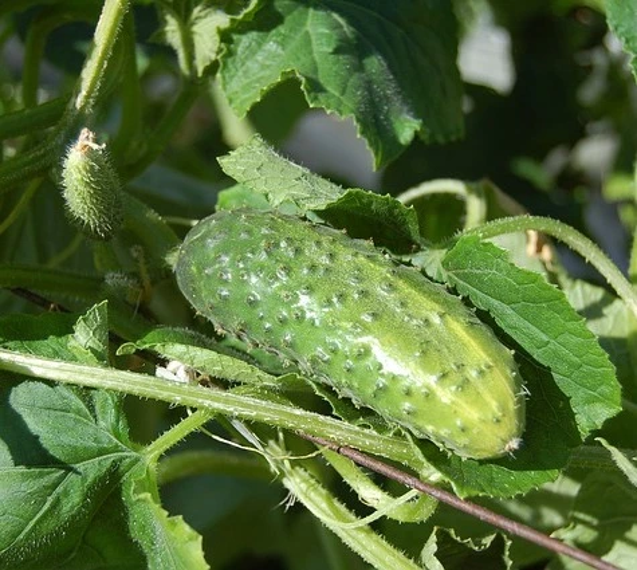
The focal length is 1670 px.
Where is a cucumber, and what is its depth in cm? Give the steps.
Location: (356, 326)
Endpoints: (189, 232), (522, 420)
Apparent size = √((522 - 189)² + (420 - 232)²) = 382 px
Real size ≈ 11.0 cm
Distance from the camera = focal length · real size / apparent size = 1670 · 11.0 / 382 = 48.1 cm
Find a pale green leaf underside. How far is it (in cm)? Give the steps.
Location: (321, 197)
Endpoints: (221, 157), (417, 238)
Apparent size = √((417 - 221)² + (238 - 157)²) = 212 px
Real size ≈ 6.6 cm
Distance from the camera = focal length · real size / apparent size = 1670 · 6.6 / 212 = 52.0 cm
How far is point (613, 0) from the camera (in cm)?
55.8
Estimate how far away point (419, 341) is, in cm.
46.8
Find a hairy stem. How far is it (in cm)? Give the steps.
Location: (177, 433)
Endpoints: (146, 455), (209, 411)
Apparent size = √((209 - 146)² + (455 - 411)²) = 77 px
Real size ≈ 2.3 cm
Distance from the camera = focal length · real size / apparent size = 1670 · 2.3 / 77 = 49.9 cm
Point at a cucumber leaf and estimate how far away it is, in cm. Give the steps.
Location: (539, 327)
Endpoints: (459, 242), (617, 411)
Apparent size = √((617 - 459)² + (411 - 242)²) = 231 px
Real size ≈ 6.8 cm
Distance from the camera = focal length · real size / apparent size = 1670 · 6.8 / 231 = 49.2 cm
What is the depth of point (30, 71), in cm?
63.3
